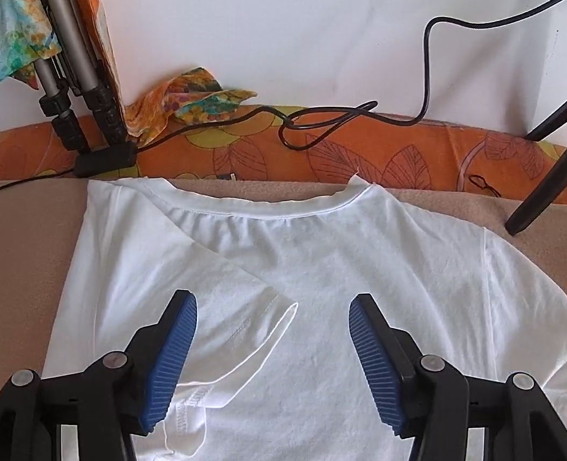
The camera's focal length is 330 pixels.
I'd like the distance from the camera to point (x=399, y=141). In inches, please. Approximately 11.2 inches.
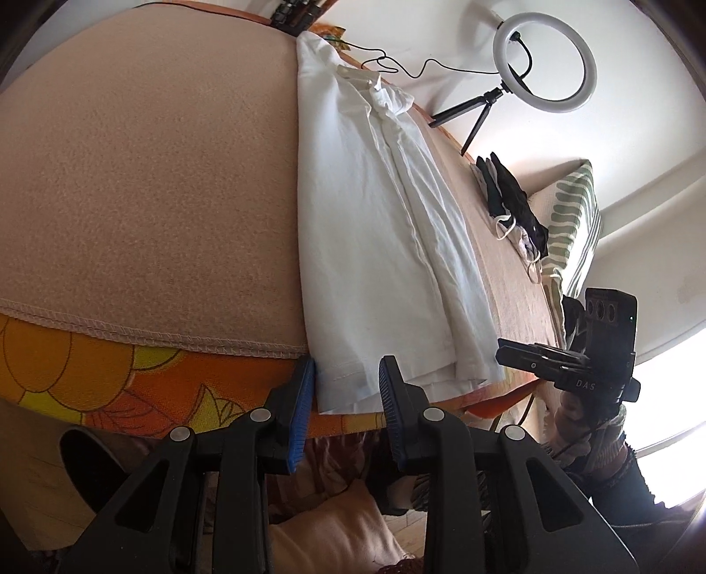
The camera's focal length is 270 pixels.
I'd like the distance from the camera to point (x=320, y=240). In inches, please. Approximately 5.9 inches.
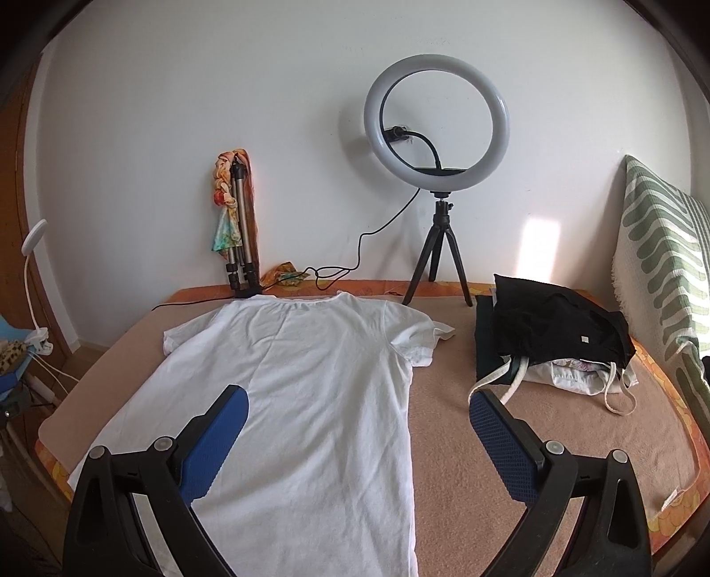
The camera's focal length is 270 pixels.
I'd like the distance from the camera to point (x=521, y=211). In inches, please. Approximately 20.1 inches.
